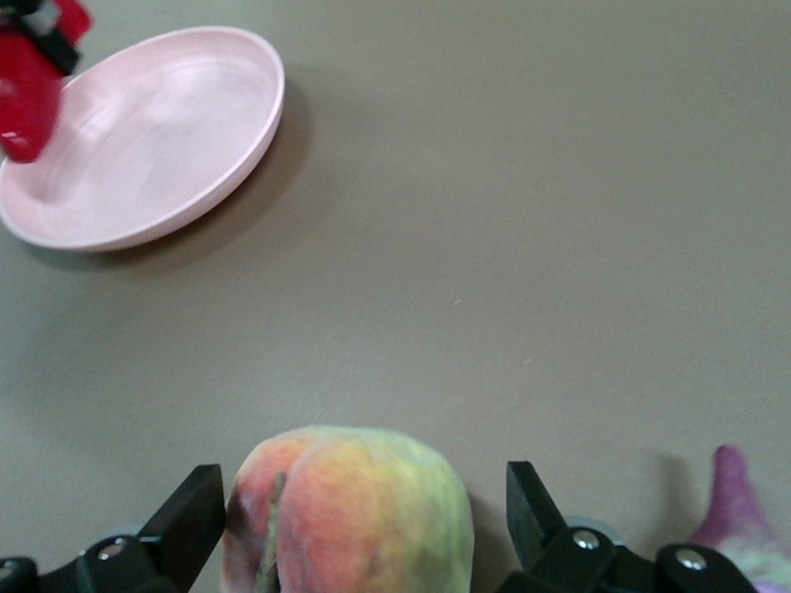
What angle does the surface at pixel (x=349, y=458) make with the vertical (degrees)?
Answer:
60
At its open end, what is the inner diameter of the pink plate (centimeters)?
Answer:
18.0
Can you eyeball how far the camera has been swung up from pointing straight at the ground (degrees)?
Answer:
33
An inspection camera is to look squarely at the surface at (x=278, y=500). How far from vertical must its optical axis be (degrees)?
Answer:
25
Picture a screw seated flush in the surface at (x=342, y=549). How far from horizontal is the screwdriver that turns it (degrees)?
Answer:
81
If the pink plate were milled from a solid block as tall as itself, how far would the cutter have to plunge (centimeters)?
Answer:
2.6
